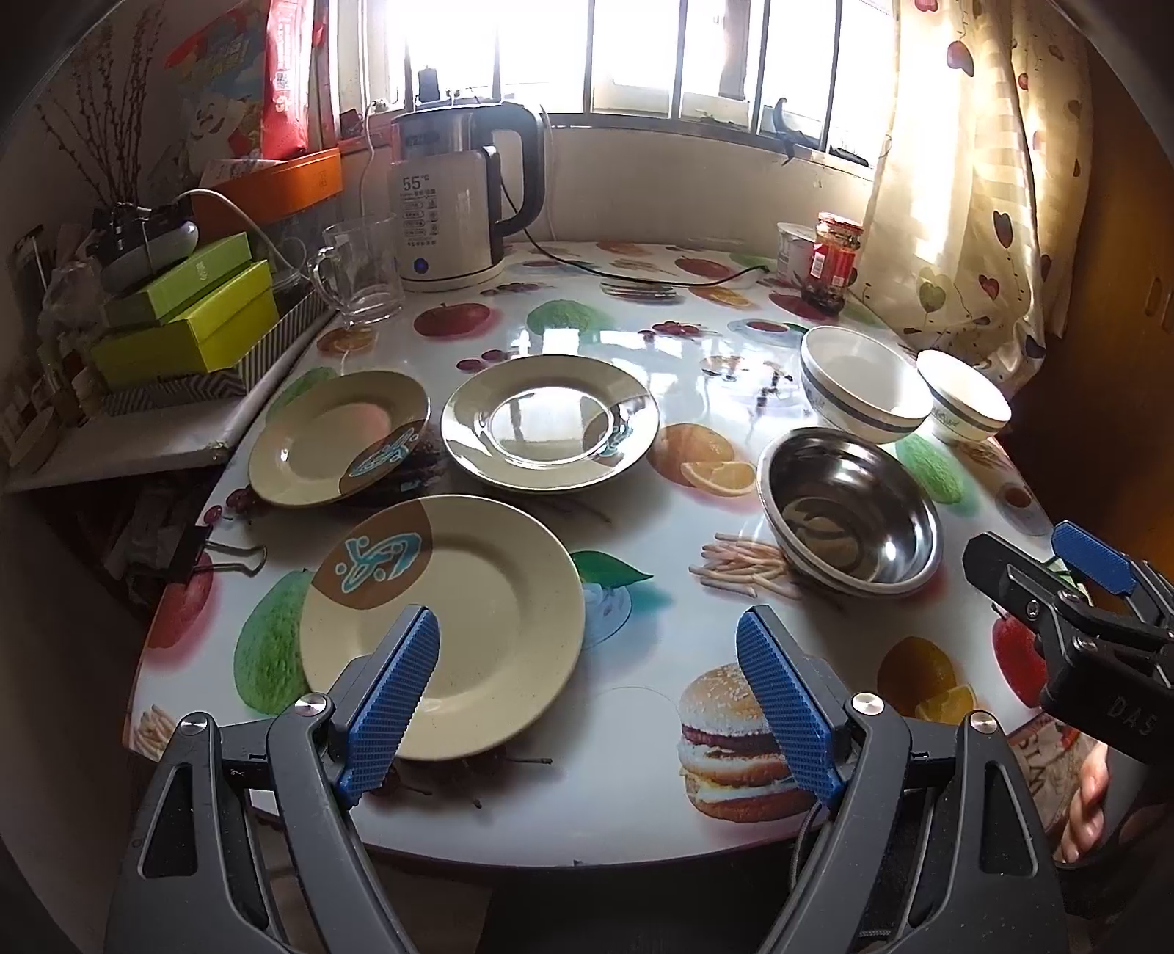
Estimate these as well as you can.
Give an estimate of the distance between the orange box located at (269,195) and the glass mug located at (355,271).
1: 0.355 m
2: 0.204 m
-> 2
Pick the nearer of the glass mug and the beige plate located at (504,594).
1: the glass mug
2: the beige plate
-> 2
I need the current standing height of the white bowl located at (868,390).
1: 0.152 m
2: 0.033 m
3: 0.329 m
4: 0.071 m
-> 4
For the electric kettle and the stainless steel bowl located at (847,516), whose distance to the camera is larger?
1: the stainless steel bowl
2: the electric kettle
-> 2
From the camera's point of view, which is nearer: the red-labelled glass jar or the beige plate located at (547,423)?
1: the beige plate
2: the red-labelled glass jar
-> 1
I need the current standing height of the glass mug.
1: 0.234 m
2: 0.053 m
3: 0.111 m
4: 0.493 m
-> 3
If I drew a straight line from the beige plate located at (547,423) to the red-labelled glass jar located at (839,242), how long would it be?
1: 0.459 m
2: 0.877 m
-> 1
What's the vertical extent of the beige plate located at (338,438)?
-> 0.018 m
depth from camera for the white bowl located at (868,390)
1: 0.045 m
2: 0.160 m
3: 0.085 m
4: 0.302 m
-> 4
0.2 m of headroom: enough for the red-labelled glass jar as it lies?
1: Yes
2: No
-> 1
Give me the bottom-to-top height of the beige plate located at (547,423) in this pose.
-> 0.017 m
